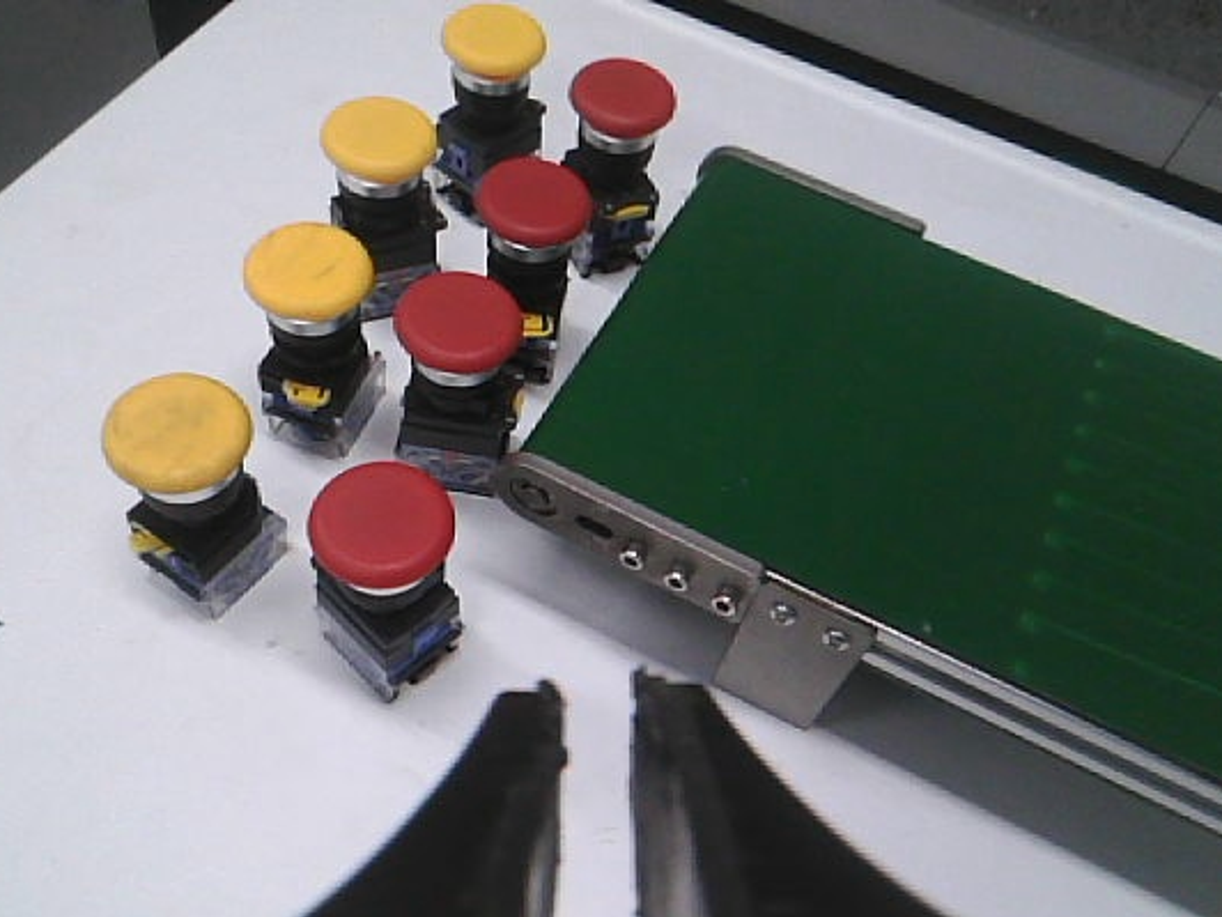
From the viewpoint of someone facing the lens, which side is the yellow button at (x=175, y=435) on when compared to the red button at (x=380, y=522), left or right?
Right
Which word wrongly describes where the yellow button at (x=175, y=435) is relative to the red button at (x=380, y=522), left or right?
Right
